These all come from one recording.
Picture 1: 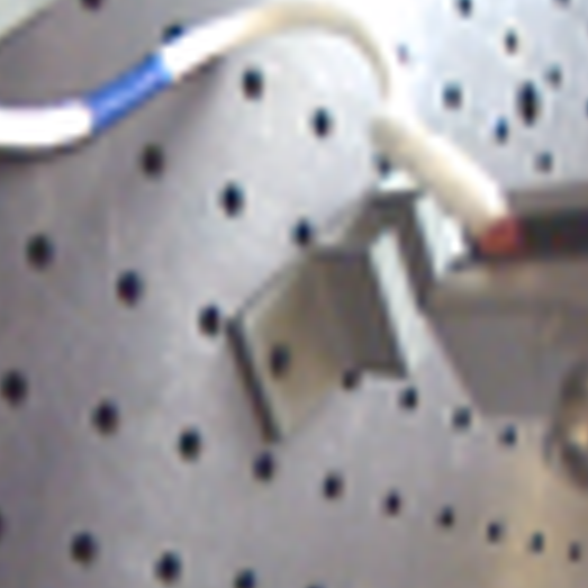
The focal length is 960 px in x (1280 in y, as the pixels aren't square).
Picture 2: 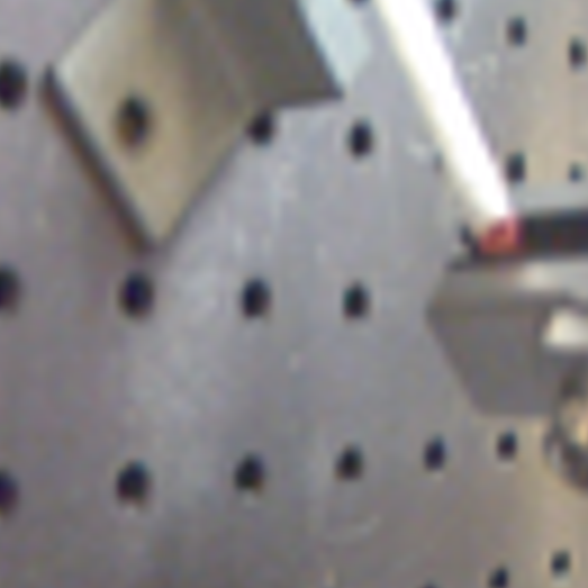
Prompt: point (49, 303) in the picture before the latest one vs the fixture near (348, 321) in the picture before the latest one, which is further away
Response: the fixture near (348, 321) in the picture before the latest one

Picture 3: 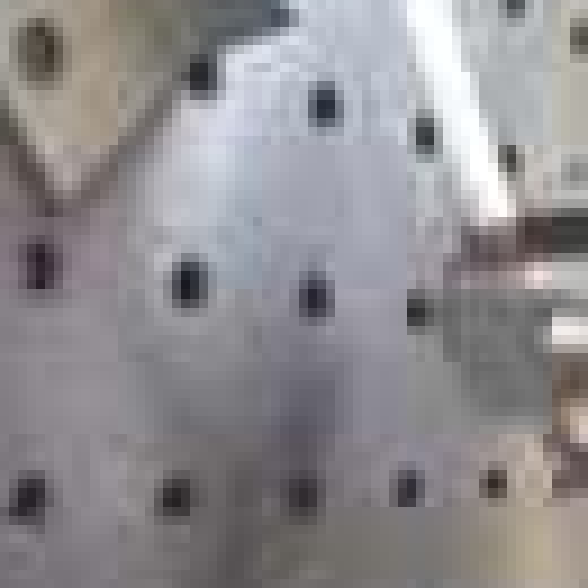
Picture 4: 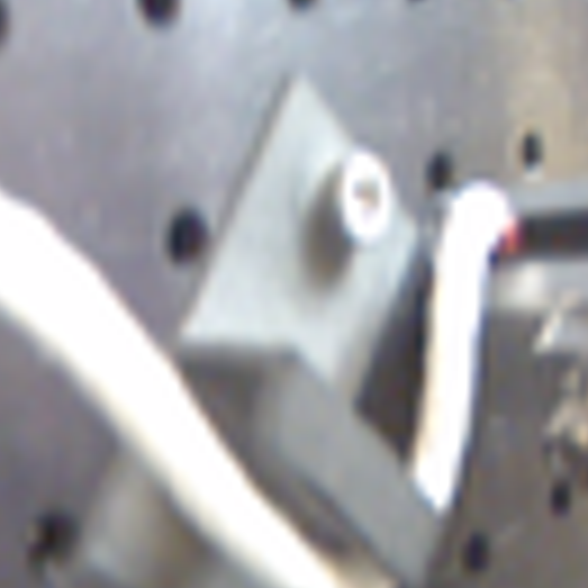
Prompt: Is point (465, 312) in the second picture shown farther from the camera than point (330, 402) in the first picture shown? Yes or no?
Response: no

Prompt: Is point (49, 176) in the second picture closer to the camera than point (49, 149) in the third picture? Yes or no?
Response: no

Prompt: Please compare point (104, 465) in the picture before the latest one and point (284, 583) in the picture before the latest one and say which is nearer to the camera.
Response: point (104, 465) in the picture before the latest one

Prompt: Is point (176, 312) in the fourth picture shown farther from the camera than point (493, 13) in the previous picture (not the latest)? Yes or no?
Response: no

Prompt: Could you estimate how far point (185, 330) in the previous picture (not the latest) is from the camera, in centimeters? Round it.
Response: 14 cm

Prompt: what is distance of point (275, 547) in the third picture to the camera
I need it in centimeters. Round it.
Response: 15 cm

